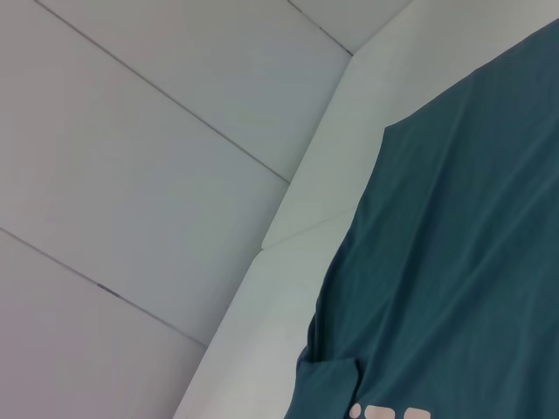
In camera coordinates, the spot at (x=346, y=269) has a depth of 653 millimetres.
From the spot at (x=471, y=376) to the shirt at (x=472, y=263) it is 108 millimetres.
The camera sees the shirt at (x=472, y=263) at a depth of 460 millimetres.
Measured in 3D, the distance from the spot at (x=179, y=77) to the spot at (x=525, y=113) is 784 millimetres.
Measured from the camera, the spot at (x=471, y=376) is 388 millimetres away.
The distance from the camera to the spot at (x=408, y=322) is 489 millimetres.
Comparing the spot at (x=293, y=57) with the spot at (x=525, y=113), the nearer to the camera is the spot at (x=525, y=113).
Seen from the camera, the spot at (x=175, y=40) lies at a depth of 1148 millimetres.
